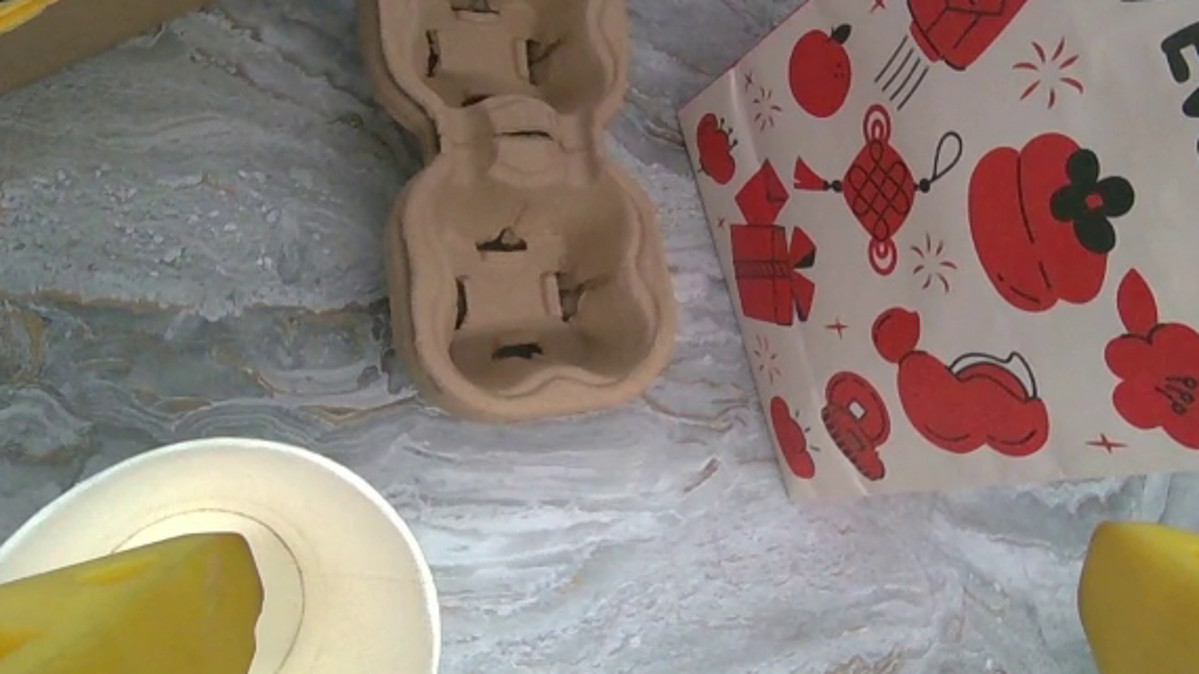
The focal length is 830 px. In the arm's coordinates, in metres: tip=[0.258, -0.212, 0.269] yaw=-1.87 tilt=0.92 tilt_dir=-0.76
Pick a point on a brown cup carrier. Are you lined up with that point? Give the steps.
Brown cup carrier: at (532, 301)
Spot straight below the gripper: (416, 570)
Error right in the picture ≈ 0.070 m
Error up in the picture ≈ 0.106 m
Picture right, in the arm's axes = (cos(yaw), sin(yaw)) = (cos(-1.87), sin(-1.87)) = (-0.295, -0.956)
Picture up, in the arm's axes = (-sin(yaw), cos(yaw)) = (0.956, -0.295)
Move = error right × picture right + error up × picture up = 0.070 × (-0.295, -0.956) + 0.106 × (0.956, -0.295) = (0.081, -0.098) m
New position = tip + move = (0.258, -0.212) + (0.081, -0.098) = (0.339, -0.310) m
Length of the move = √(0.081² + (-0.098)²) = 0.127 m
Lined up (within 0.02 m)? 0.127 ≥ 0.02, so no
